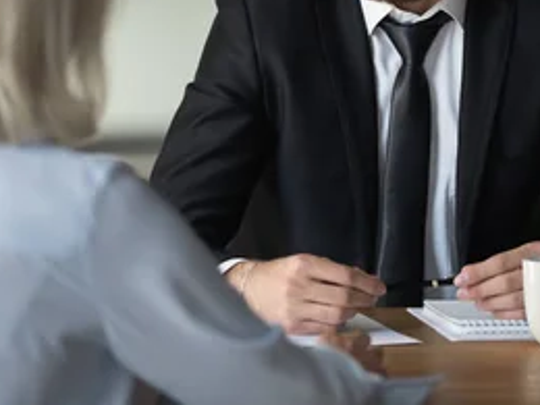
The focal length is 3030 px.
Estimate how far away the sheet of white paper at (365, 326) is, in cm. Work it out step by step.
Edge pixels: (290, 337), (417, 339)
Real size ≈ 12.3 cm
Apparent size = sqrt((417 - 290)^2 + (339 - 337)^2) = 127 px
Distance from the camera = focal length * real size / apparent size = 3030 * 12.3 / 127 = 293.5 cm
